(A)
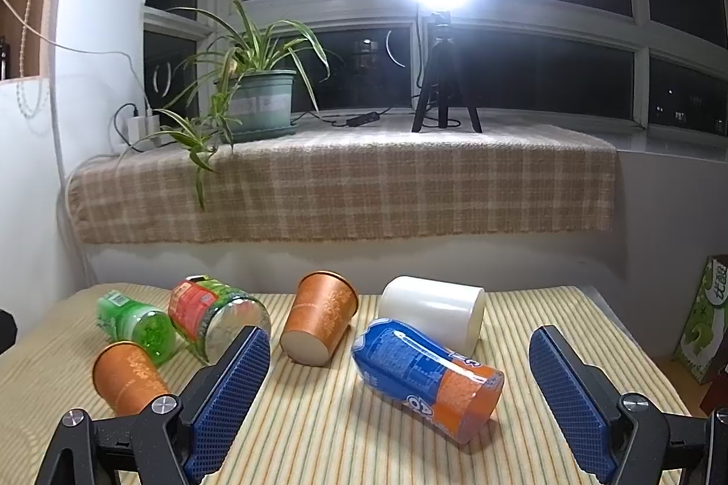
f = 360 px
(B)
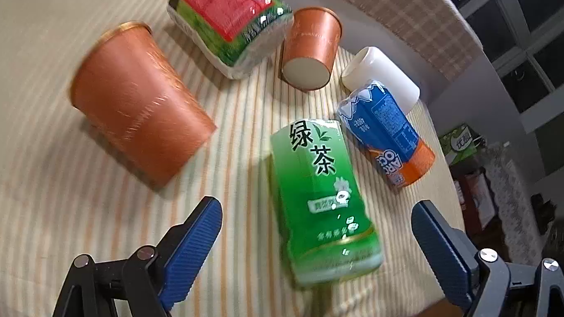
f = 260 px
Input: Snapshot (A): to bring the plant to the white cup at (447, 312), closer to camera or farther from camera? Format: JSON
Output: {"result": "closer"}
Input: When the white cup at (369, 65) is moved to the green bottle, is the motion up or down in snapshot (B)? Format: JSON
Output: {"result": "down"}
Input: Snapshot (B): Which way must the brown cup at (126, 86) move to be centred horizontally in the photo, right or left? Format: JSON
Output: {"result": "right"}
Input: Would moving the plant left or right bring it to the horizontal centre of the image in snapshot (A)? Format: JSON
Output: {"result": "right"}
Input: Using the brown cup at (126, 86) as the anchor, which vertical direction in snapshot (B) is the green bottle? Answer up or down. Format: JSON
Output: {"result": "down"}
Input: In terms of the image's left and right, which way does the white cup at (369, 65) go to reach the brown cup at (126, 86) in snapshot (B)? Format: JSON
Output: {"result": "left"}
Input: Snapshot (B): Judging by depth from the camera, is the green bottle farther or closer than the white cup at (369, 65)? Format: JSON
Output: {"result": "closer"}
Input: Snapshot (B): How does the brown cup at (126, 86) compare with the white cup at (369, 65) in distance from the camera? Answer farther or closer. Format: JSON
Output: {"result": "closer"}
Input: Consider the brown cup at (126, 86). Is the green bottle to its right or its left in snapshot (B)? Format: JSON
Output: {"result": "right"}
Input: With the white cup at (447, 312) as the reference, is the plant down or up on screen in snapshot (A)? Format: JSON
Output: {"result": "up"}
